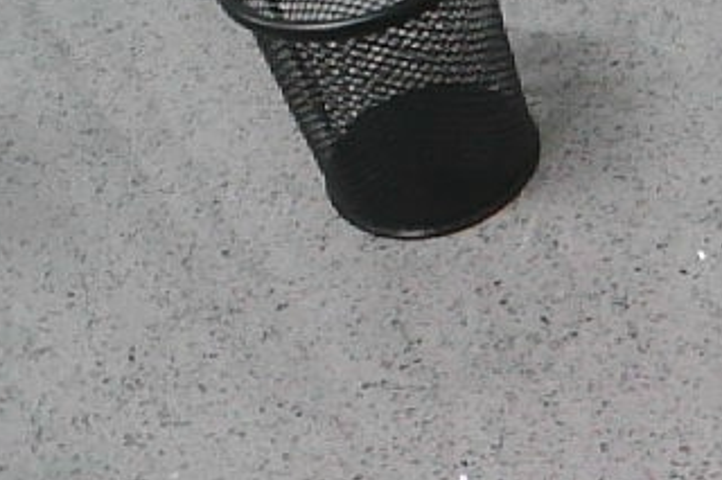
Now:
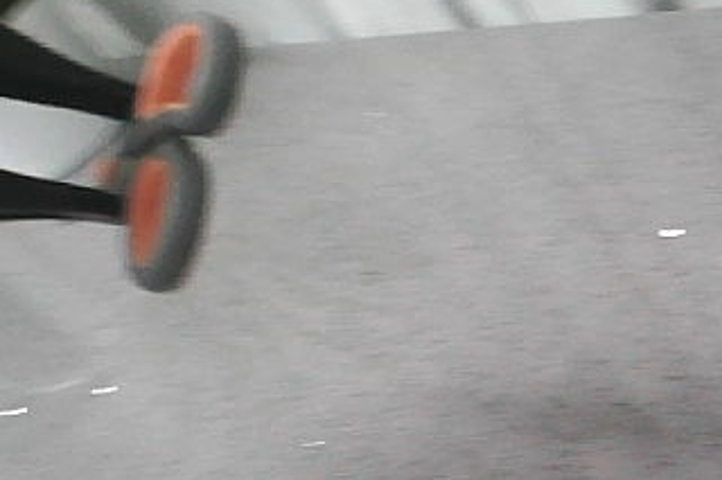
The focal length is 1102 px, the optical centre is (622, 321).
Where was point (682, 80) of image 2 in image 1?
out of view
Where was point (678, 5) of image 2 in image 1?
out of view
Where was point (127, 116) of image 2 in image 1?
out of view
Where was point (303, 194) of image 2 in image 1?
out of view
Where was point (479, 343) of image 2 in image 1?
out of view
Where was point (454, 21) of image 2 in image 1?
out of view
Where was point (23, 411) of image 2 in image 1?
out of view
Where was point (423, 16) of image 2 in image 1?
out of view
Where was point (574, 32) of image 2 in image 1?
out of view
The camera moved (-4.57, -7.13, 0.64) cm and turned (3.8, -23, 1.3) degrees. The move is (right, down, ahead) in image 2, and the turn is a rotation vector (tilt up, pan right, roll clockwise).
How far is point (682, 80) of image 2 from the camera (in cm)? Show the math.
Same point in image 1: out of view, so can't triangulate
Depth by eye ~ 67.2 cm
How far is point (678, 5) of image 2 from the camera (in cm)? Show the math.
Same point in image 1: out of view, so can't triangulate
Depth by eye ~ 75.0 cm
